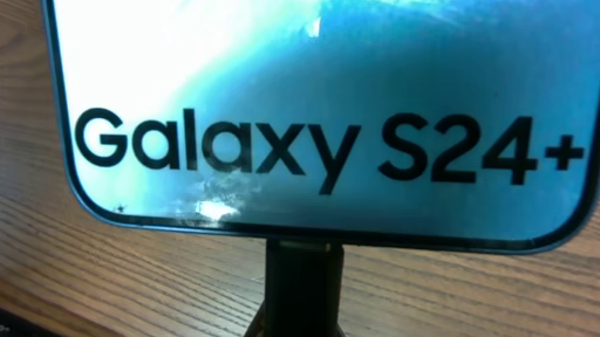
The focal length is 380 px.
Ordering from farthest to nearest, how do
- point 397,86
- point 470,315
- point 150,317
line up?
point 150,317
point 470,315
point 397,86

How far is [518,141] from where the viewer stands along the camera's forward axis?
0.049 metres

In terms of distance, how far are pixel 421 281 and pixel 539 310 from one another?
0.074m

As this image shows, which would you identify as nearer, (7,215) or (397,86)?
(397,86)

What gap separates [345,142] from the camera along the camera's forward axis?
0.052 m

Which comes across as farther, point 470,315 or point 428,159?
point 470,315

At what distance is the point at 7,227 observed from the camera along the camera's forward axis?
11.34 inches

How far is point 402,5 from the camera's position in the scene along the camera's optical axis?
0.156 ft

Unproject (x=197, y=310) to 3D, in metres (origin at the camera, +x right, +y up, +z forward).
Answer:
(-0.072, -0.101, 0.267)

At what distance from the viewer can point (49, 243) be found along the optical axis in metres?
0.283

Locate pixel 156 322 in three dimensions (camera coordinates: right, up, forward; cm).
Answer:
(-10.3, -11.1, 27.2)

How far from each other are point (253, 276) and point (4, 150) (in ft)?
0.697

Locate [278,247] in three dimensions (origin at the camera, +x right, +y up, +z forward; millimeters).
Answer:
(-3, -13, 61)

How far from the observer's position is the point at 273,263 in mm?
63

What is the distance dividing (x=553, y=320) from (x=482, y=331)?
4.4 centimetres

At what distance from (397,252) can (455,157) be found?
0.208m

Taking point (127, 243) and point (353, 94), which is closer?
point (353, 94)

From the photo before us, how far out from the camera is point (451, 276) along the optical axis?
241 mm

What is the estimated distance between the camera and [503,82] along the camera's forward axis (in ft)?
0.156

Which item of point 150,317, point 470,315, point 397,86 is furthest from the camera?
point 150,317

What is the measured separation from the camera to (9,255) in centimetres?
28.8

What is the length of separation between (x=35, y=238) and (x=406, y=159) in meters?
0.321
